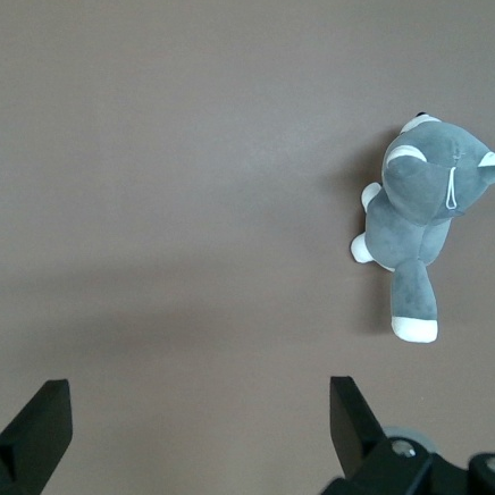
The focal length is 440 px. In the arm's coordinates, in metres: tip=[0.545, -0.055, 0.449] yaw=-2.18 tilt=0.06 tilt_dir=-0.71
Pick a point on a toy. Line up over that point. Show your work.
Toy: at (437, 170)
Where the gripper would land: (217, 249)
Offset right in the image ≈ 0.240 m
Offset up in the image ≈ 0.098 m
Image right, in the arm's axes = (cos(yaw), sin(yaw)) = (cos(-2.18), sin(-2.18)) = (-0.572, -0.820)
Image up, in the arm's axes = (-sin(yaw), cos(yaw)) = (0.820, -0.572)
Move = offset right × image right + offset up × image up = 0.240 × (-0.572, -0.820) + 0.098 × (0.820, -0.572) = (-0.057, -0.253) m
New position = tip + move = (0.545, -0.055) + (-0.057, -0.253) = (0.488, -0.308) m
Distance to move = √((-0.057)² + (-0.253)²) = 0.259 m
Already lined up (within 0.02 m)? 0.259 ≥ 0.02, so no
